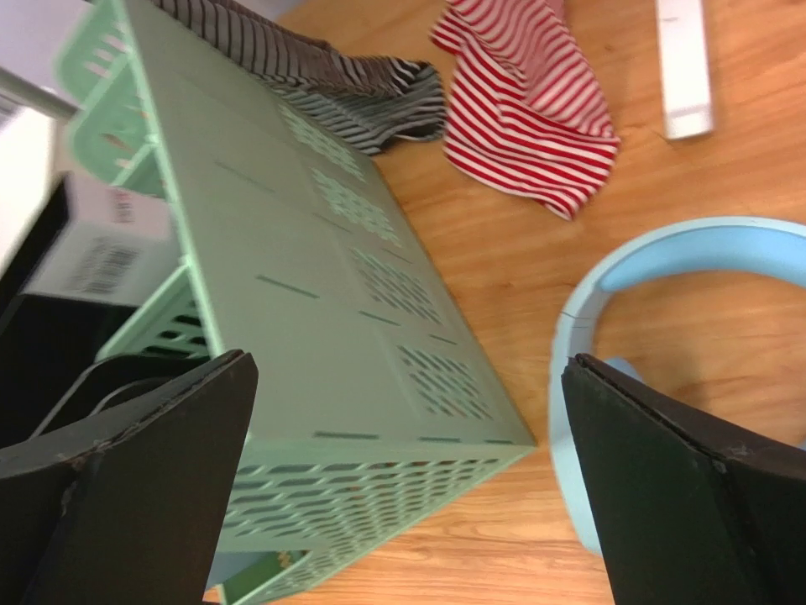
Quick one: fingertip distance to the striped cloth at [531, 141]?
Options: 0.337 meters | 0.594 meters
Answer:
0.337 meters
